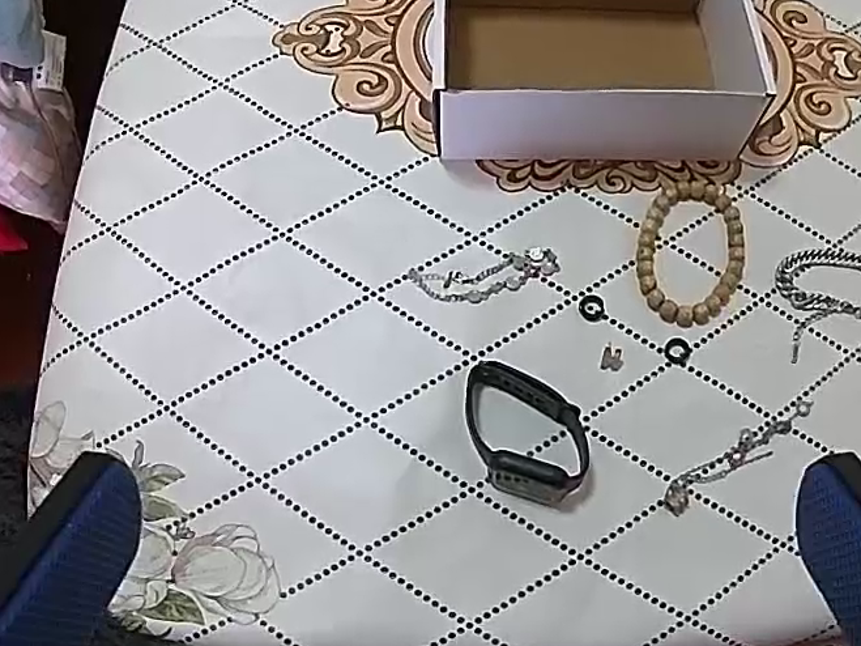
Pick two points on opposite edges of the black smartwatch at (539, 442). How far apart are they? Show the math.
Actual size ≈ 6.7 cm
Opposite edges: (465, 412), (589, 463)
Apparent size = √((589 - 465)² + (463 - 412)²) = 134 px
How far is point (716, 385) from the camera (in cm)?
39.8
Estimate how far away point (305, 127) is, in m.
0.462
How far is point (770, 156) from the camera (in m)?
0.460
